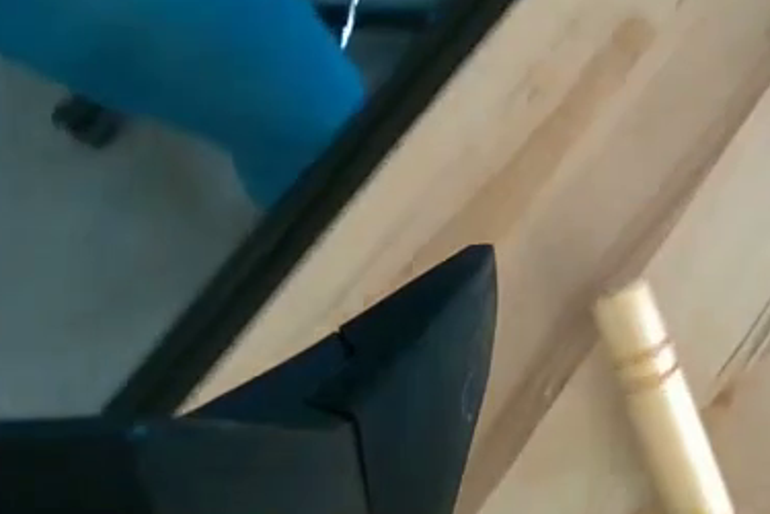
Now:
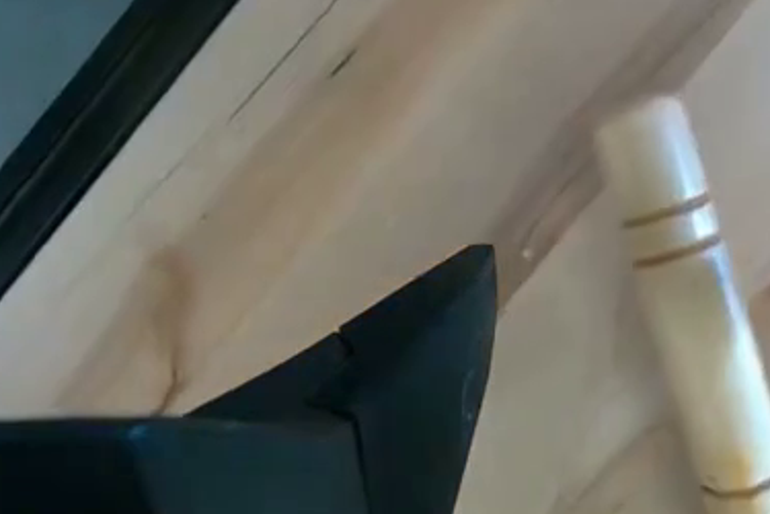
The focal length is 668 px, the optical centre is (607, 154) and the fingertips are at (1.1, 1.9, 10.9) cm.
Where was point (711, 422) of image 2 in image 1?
[681, 492]
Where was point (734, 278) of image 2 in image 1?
[690, 394]
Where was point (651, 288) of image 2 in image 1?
[637, 407]
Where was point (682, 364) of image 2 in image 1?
[661, 454]
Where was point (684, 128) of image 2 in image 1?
[651, 298]
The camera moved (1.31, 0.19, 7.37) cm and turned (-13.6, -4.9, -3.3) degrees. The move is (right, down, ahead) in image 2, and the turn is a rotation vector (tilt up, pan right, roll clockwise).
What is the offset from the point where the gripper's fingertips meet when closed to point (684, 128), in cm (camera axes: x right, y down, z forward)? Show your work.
In image 1: (651, 298)
Lens distortion: small, but the point shifts too little to triangulate reliably
Depth ≈ 13.0 cm
Right of the camera = (x − centre x) × depth ÷ focal length = (684 − 607) × 13.0 ÷ 668 = 1.5 cm
Down from the camera = (y − centre y) × depth ÷ focal length = (128 − 154) × 13.0 ÷ 668 = -0.5 cm
Offset = (right, down, depth) − fingertips = (1.5, -0.5, 13.0) − (1.1, 1.9, 10.9) = (0.4, -2.4, 2.1) cm
Between the fingers? no
